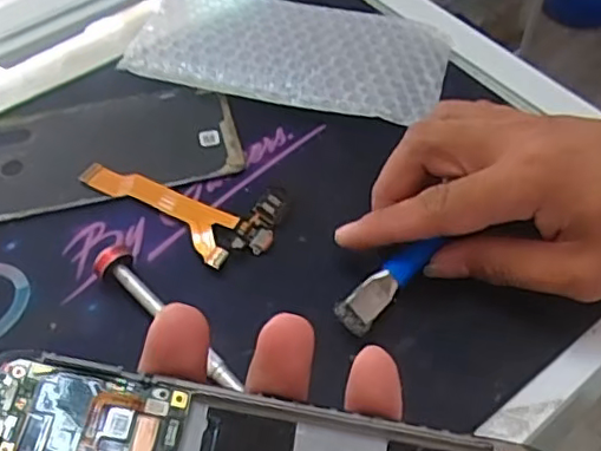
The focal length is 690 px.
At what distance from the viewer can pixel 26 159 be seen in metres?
0.375

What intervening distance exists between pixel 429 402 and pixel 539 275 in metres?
0.070

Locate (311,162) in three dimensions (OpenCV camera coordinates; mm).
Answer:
(6, -34, 370)

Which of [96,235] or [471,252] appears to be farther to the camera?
[96,235]

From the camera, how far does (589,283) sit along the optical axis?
0.274m

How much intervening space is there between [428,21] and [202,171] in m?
0.173

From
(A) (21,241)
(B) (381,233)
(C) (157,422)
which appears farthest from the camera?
(A) (21,241)

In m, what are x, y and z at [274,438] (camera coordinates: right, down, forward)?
(-0.007, 0.056, 0.178)

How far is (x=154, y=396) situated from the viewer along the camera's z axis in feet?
0.573

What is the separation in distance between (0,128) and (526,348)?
0.302m

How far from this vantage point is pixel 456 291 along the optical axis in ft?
1.024

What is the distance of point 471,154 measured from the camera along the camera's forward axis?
0.290m

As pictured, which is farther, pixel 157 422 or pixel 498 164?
pixel 498 164

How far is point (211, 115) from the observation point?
38.9 cm

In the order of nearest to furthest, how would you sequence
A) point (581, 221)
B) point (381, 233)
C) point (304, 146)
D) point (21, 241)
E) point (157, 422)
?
point (157, 422) → point (581, 221) → point (381, 233) → point (21, 241) → point (304, 146)

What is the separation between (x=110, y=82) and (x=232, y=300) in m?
0.164

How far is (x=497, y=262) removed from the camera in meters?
0.292

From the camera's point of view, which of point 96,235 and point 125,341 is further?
point 96,235

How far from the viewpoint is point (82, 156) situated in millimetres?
373

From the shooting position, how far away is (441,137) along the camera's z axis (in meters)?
0.295

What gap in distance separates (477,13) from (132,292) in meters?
1.445

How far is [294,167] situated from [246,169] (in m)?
0.026

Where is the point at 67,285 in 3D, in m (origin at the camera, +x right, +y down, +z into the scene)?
(-0.109, 0.028, 0.327)
